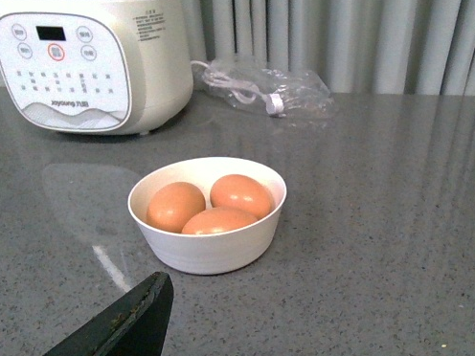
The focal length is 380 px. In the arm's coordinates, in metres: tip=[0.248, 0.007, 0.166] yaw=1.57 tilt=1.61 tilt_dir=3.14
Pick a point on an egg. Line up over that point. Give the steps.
Egg: pixel (172, 206)
Where the gripper would land: below the picture
Offset right in the picture ≈ -0.098 m
Offset up in the picture ≈ 0.173 m
Picture right, in the arm's axes = (cos(yaw), sin(yaw)) = (cos(1.57), sin(1.57)) = (0.001, 1.000)
Picture up, in the arm's axes = (-sin(yaw), cos(yaw)) = (-1.000, 0.001)
Move = offset right · picture right + offset up · picture up = -0.098 · (0.001, 1.000) + 0.173 · (-1.000, 0.001) = (-0.173, -0.098) m
Goal = tip + move = (0.248, 0.007) + (-0.173, -0.098) = (0.075, -0.091) m
Distance to move = √((-0.173)² + (-0.098)²) = 0.199 m
Lined up before moving (within 0.02 m)? 0.199 ≥ 0.02, so no
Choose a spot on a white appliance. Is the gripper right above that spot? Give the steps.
White appliance: pixel (90, 36)
Where the gripper would land: below the picture
Offset right in the picture ≈ -0.223 m
Offset up in the picture ≈ 0.363 m
Picture right, in the arm's axes = (cos(yaw), sin(yaw)) = (cos(1.57), sin(1.57)) = (0.001, 1.000)
Picture up, in the arm's axes = (-sin(yaw), cos(yaw)) = (-1.000, 0.001)
Move = offset right · picture right + offset up · picture up = -0.223 · (0.001, 1.000) + 0.363 · (-1.000, 0.001) = (-0.363, -0.223) m
Goal = tip + move = (0.248, 0.007) + (-0.363, -0.223) = (-0.115, -0.216) m
Distance to move = √((-0.363)² + (-0.223)²) = 0.426 m
Lined up (within 0.02 m)? 0.426 ≥ 0.02, so no
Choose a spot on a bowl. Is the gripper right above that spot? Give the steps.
Bowl: pixel (211, 254)
Where the gripper would land: below the picture
Offset right in the picture ≈ -0.062 m
Offset up in the picture ≈ 0.130 m
Picture right, in the arm's axes = (cos(yaw), sin(yaw)) = (cos(1.57), sin(1.57)) = (0.001, 1.000)
Picture up, in the arm's axes = (-sin(yaw), cos(yaw)) = (-1.000, 0.001)
Move = offset right · picture right + offset up · picture up = -0.062 · (0.001, 1.000) + 0.130 · (-1.000, 0.001) = (-0.130, -0.062) m
Goal = tip + move = (0.248, 0.007) + (-0.130, -0.062) = (0.118, -0.055) m
Distance to move = √((-0.130)² + (-0.062)²) = 0.144 m
Lined up (within 0.02 m)? 0.144 ≥ 0.02, so no
